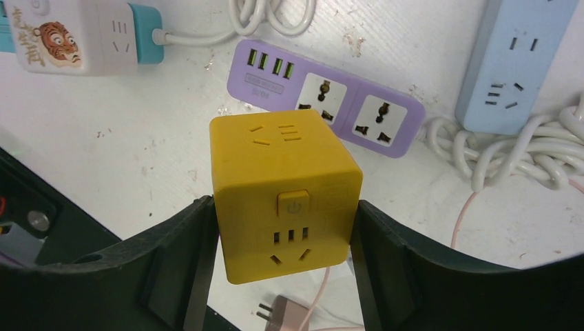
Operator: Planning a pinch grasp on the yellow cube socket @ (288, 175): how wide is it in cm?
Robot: 5.7
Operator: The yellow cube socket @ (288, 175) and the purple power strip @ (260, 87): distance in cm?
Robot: 15.2
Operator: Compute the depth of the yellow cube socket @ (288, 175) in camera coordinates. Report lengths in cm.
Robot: 11.2
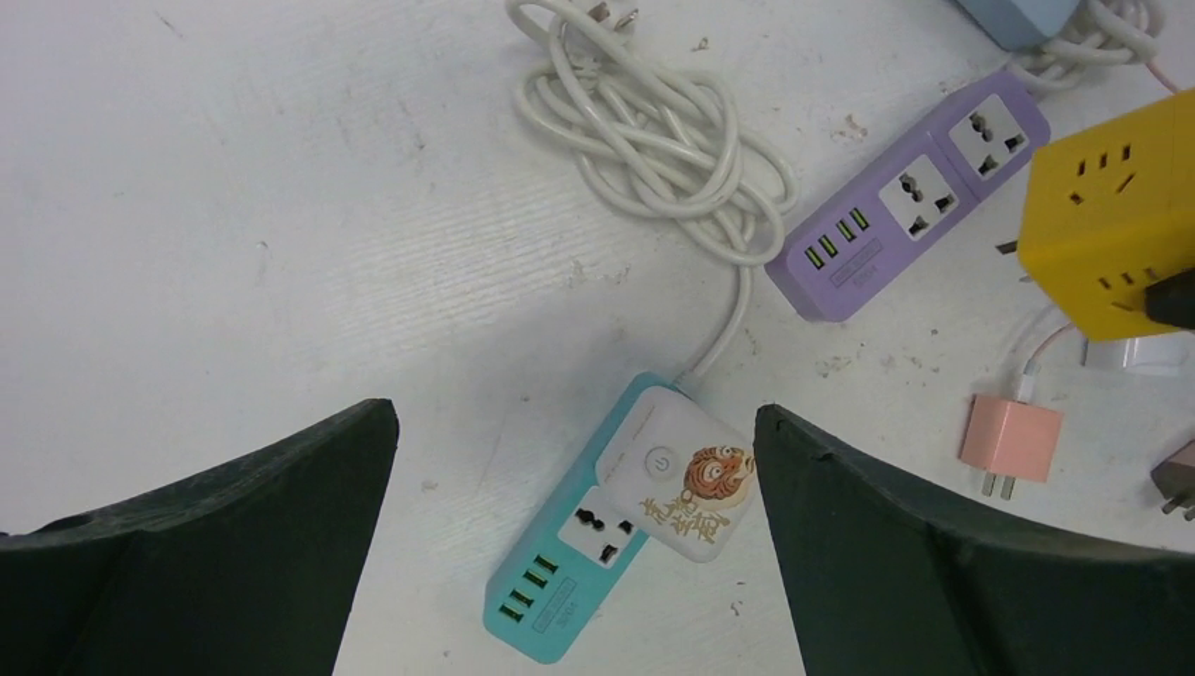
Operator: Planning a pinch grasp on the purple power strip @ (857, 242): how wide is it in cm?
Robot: 5.4
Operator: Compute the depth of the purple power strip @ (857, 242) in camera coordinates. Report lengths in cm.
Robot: 31.6
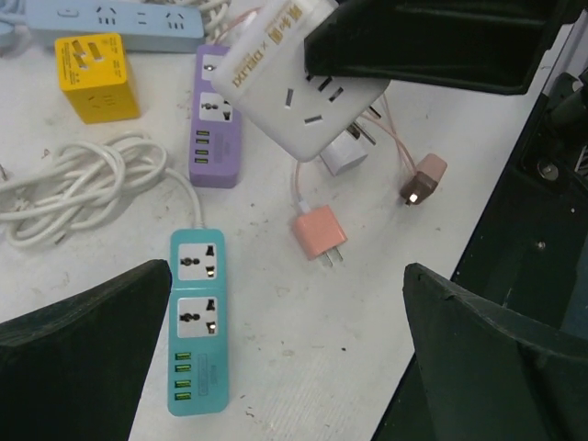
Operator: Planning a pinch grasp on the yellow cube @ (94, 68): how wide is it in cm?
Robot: 6.4
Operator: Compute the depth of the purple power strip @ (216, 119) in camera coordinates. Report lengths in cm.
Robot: 41.0
